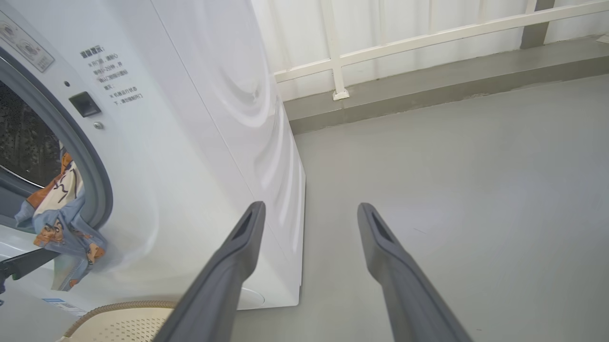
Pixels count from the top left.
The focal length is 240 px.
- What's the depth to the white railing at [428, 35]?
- Approximately 85.1 centimetres
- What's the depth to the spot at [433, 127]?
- Approximately 80.3 centimetres
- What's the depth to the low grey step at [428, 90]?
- Approximately 88.5 centimetres
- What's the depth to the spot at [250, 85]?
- Approximately 39.0 centimetres
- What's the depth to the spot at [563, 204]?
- Approximately 45.4 centimetres
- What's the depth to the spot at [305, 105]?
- Approximately 102.1 centimetres
